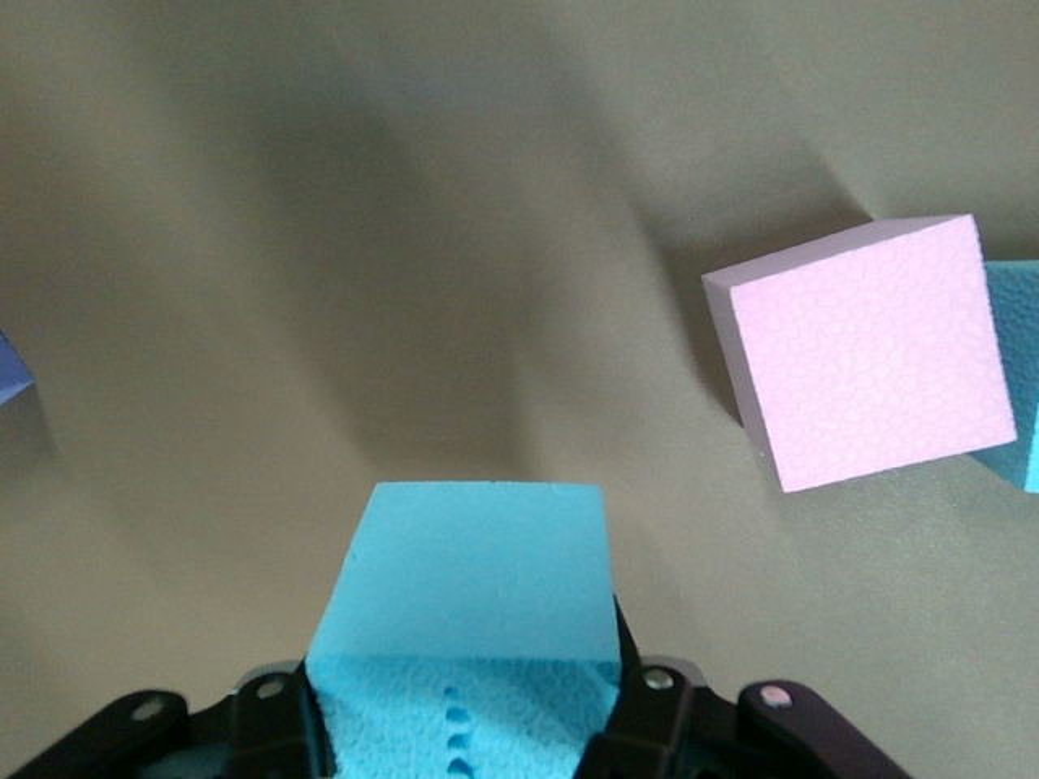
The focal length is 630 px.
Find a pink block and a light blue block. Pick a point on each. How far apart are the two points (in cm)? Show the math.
Pink block: at (856, 331), depth ~ 16.1 cm
Light blue block: at (463, 658), depth ~ 10.9 cm
Offset across the image ~ 11.4 cm
Depth offset = 16.1 - 10.9 = 5.2 cm
Distance = sqrt(offset across the image**2 + depth offset**2) = sqrt(11.4**2 + 5.2**2) = 12.5 cm
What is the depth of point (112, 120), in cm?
24.6
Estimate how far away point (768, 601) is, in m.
0.248
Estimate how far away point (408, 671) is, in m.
0.111
